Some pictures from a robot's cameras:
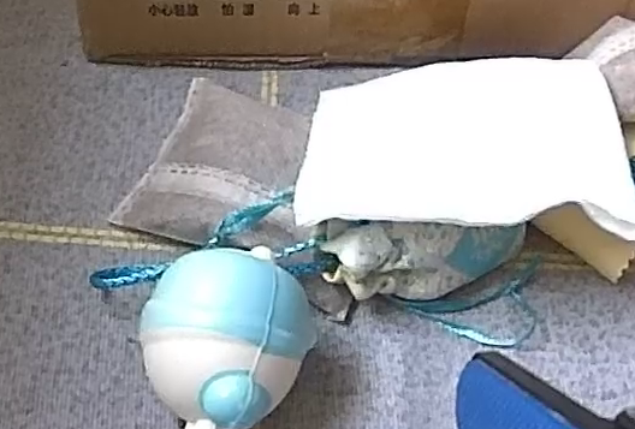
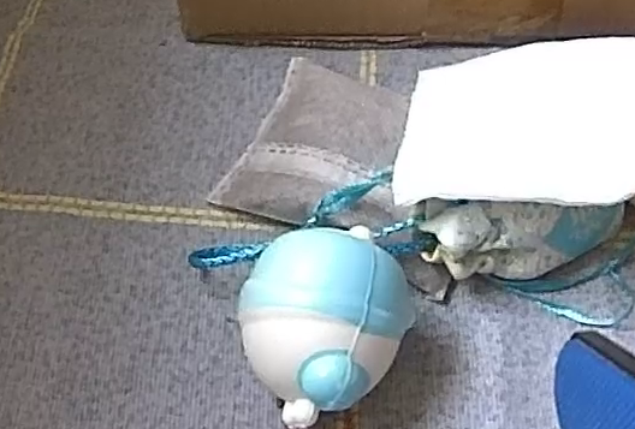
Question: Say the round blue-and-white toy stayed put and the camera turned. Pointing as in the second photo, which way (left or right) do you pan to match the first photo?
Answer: right

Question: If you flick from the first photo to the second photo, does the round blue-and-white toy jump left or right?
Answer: right

